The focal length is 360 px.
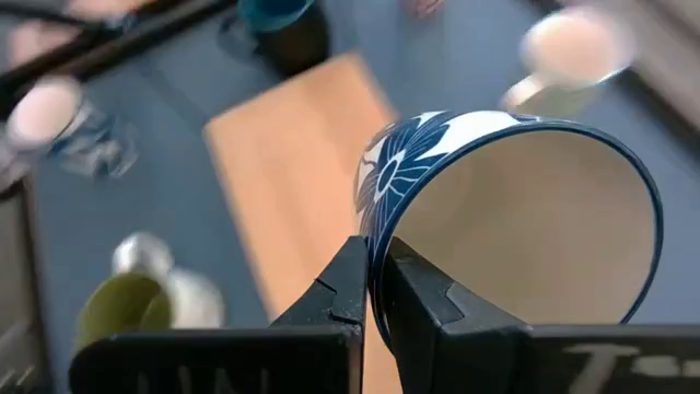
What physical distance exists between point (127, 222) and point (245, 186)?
0.191 metres

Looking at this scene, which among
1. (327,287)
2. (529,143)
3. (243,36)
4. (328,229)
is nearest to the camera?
(327,287)

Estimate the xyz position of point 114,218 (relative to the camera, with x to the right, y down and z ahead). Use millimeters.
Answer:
(-313, 26, 466)

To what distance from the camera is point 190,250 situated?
0.430m

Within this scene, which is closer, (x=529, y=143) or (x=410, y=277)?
(x=410, y=277)

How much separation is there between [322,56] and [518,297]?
416 millimetres

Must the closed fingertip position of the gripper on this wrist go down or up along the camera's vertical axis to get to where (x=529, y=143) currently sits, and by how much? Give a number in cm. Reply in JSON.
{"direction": "up", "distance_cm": 3.7}

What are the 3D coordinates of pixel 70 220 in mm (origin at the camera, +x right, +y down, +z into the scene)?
(-380, 30, 477)

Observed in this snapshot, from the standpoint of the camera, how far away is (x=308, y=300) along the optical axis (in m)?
0.067

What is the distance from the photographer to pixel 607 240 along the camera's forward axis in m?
0.121

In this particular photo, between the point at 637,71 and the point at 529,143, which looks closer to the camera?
the point at 529,143

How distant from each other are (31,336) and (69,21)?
19.02 inches

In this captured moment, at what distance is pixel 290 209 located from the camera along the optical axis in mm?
378

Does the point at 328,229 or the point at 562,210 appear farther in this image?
the point at 328,229

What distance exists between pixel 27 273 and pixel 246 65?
40.2 cm

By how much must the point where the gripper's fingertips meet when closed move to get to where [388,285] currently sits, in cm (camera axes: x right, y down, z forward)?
(-0.1, 0.4, -1.8)

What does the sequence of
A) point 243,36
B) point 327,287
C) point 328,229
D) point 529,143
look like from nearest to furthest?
point 327,287
point 529,143
point 328,229
point 243,36

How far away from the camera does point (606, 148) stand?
0.354 ft

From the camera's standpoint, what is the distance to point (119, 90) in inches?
21.51

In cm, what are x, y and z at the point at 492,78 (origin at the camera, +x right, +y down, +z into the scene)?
(18.0, -15.2, 44.8)

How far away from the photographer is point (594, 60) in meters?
0.325

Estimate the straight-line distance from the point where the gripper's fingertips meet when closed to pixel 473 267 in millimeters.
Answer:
50

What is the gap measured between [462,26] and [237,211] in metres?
0.383

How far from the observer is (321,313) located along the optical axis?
62 millimetres

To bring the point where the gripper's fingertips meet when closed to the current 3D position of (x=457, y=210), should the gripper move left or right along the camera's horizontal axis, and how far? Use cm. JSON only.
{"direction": "right", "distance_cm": 3.3}

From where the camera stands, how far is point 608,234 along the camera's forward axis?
0.394ft

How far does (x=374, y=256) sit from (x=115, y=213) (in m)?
0.492
